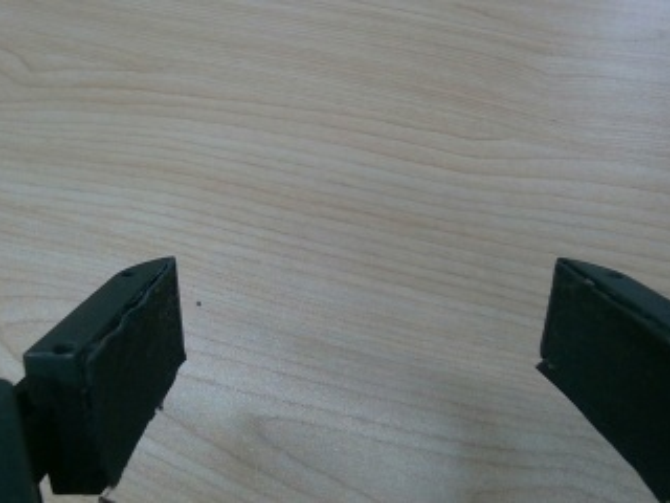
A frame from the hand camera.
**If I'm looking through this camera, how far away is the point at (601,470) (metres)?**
I'd say 0.115 metres.

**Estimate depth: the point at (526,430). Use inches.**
Approximately 4.7 inches.

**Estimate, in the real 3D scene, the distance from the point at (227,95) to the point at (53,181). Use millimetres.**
About 79 millimetres apart.

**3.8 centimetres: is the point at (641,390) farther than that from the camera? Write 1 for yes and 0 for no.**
1

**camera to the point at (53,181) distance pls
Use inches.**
6.9 inches or so.

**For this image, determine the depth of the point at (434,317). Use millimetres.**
It's 139 millimetres away.

